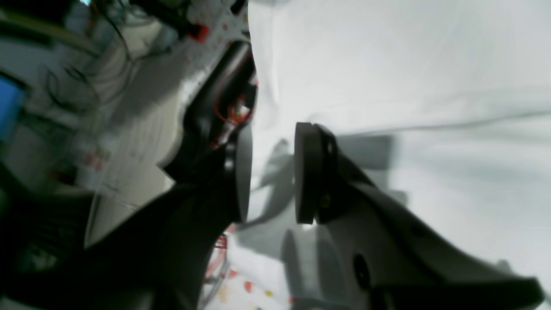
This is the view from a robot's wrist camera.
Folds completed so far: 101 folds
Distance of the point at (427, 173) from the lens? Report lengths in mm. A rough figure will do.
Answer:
approx. 135 mm
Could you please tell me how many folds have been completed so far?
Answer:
So far, 101 folds have been completed.
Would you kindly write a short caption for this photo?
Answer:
A black two-fingered gripper reaches over white fabric, with a blurry clutter of cables to the left.
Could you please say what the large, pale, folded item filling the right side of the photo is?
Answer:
It appears to be a piece of white fabric.
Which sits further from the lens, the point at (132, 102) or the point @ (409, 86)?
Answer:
the point at (132, 102)
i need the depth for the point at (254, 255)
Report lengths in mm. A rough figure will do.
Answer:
approx. 201 mm
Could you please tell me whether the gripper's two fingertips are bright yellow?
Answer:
No, they're black.
